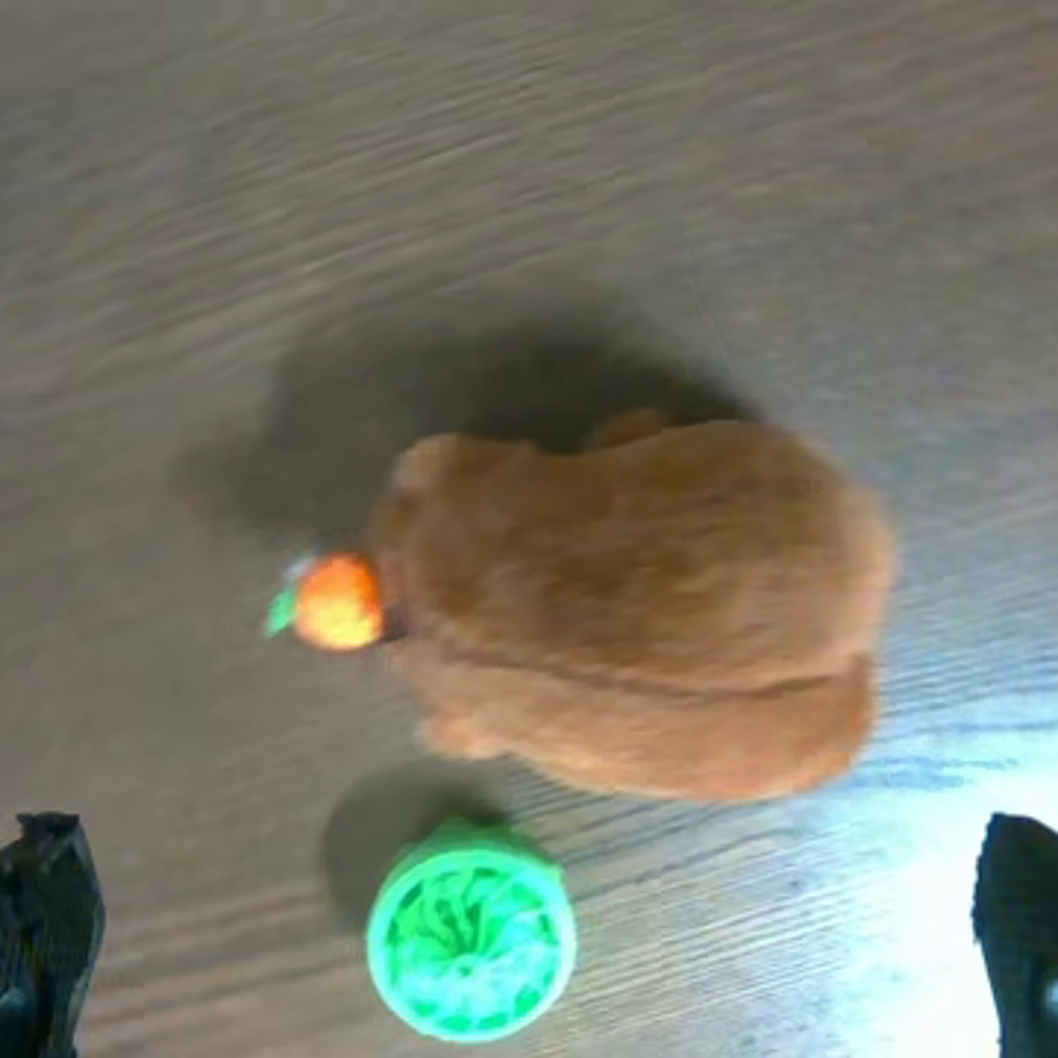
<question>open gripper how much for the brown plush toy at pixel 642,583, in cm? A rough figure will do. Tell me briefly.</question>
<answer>Maybe 10 cm.</answer>
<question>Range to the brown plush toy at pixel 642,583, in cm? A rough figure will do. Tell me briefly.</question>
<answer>About 17 cm.</answer>
